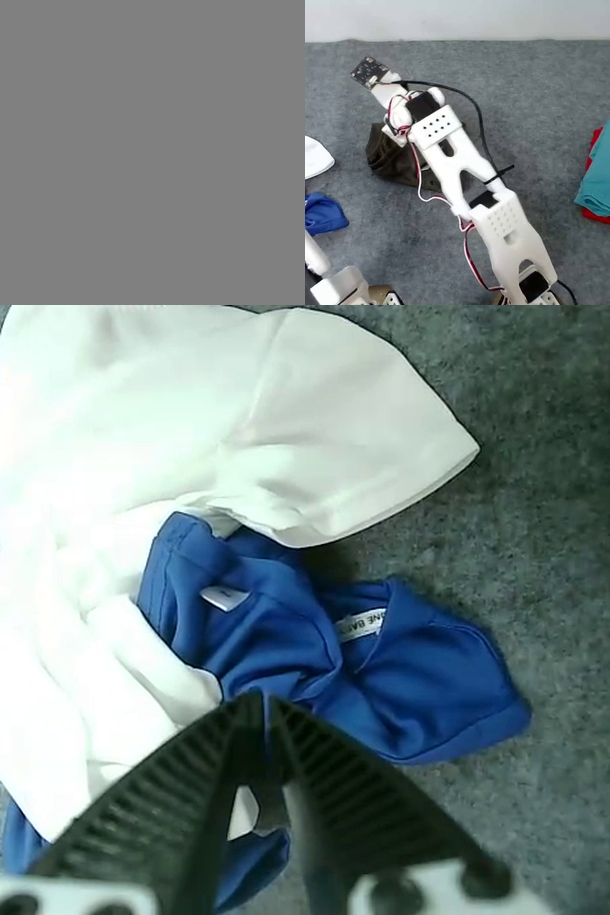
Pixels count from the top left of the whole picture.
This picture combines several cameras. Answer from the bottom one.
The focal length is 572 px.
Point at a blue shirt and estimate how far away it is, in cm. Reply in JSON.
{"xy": [310, 655], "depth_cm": 23.1}
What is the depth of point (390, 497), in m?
0.24
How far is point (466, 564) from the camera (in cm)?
24.9
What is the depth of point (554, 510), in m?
0.24
